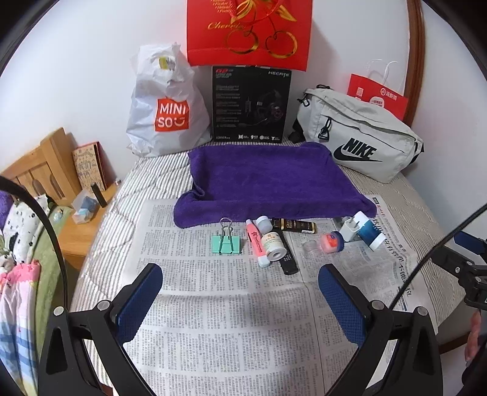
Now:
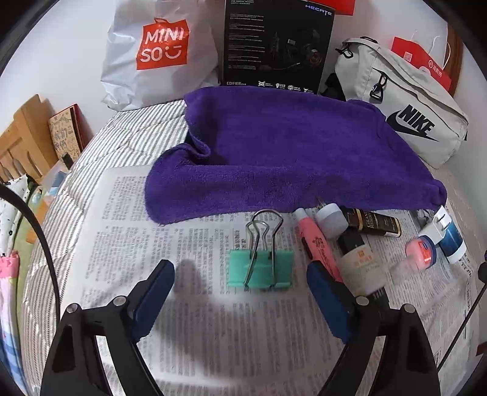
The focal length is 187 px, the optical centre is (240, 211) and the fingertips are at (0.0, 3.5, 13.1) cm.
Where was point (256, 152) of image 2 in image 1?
[230, 191]
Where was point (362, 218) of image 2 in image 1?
[284, 223]
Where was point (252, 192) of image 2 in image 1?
[224, 213]
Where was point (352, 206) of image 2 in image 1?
[279, 217]
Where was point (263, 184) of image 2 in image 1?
[229, 208]
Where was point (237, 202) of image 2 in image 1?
[217, 217]
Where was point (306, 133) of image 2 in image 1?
[263, 176]
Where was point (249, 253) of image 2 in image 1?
[220, 237]
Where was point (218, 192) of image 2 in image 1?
[208, 213]
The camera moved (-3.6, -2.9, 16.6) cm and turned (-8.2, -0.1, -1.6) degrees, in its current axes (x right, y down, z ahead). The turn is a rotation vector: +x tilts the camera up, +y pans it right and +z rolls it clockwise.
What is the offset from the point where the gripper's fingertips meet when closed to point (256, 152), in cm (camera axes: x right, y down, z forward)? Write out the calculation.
Match in image 1: (230, 191)
Lens distortion: too large to triangulate
Estimated depth: about 19.4 cm
Right of the camera: about 1.7 cm
Down from the camera: about -6.4 cm
From the fingertips = (right, down, depth) - fingertips = (1.7, -6.4, 19.4) - (0.0, 3.5, 13.1) = (1.7, -9.9, 6.3) cm
Between the fingers? no
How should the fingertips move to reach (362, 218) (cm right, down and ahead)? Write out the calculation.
Match in image 1: (284, 223)
Lens distortion: too large to triangulate
Estimated depth: about 14.2 cm
Right of the camera: about 10.9 cm
Down from the camera: about 0.6 cm
From the fingertips = (right, down, depth) - fingertips = (10.9, 0.6, 14.2) - (0.0, 3.5, 13.1) = (10.9, -2.9, 1.1) cm
Between the fingers? no
